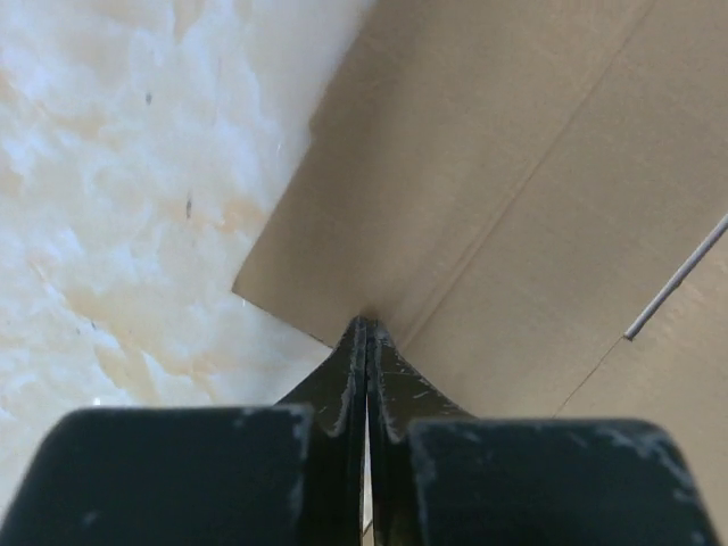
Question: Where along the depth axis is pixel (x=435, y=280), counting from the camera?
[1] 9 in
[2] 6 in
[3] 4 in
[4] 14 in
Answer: [2]

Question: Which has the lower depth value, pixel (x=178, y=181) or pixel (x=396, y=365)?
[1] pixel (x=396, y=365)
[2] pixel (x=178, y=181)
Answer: [1]

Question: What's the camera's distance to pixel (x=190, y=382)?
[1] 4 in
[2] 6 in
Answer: [2]

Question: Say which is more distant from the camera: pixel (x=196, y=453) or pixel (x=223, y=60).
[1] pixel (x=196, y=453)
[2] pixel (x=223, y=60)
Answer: [2]

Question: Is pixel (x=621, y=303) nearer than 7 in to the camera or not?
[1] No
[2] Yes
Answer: [2]

